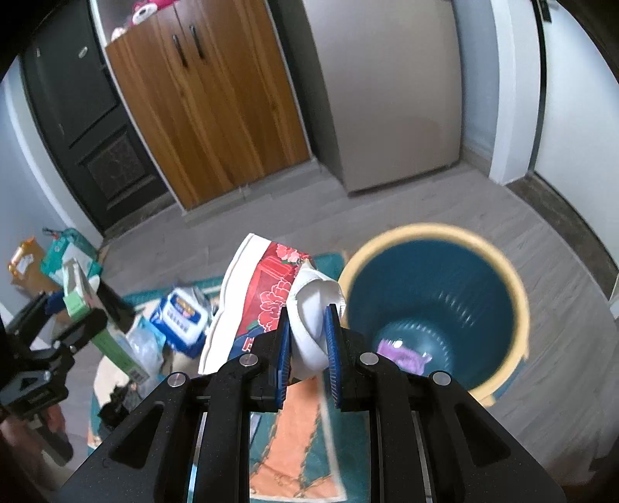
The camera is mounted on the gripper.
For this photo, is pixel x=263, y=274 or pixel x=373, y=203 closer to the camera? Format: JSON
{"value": "pixel x=263, y=274"}
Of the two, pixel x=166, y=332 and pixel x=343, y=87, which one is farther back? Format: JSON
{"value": "pixel x=343, y=87"}
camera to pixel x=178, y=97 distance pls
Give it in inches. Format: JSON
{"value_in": 23.9}
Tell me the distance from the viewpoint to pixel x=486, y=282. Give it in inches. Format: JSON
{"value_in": 11.2}
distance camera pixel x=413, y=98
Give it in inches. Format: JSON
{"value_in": 23.9}
